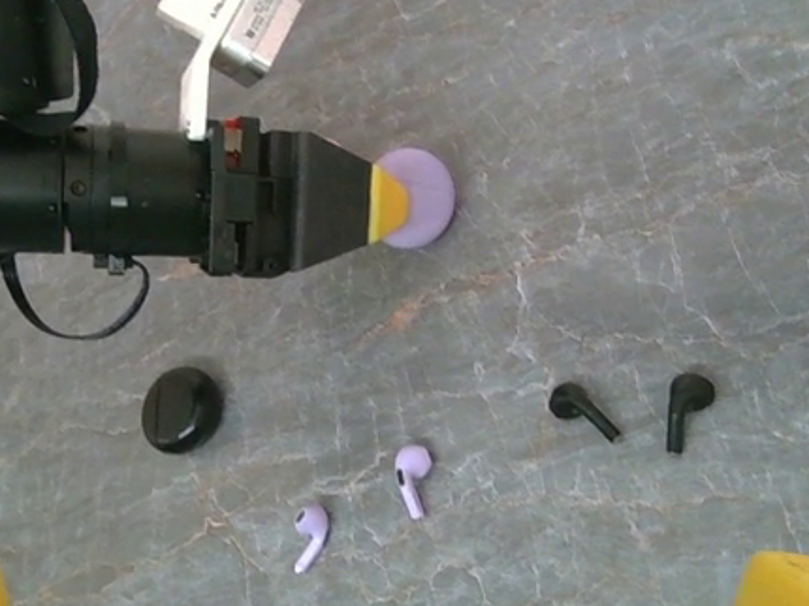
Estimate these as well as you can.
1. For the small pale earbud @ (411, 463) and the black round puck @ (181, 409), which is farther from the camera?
The black round puck.
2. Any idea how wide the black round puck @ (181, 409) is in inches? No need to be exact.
2 inches.
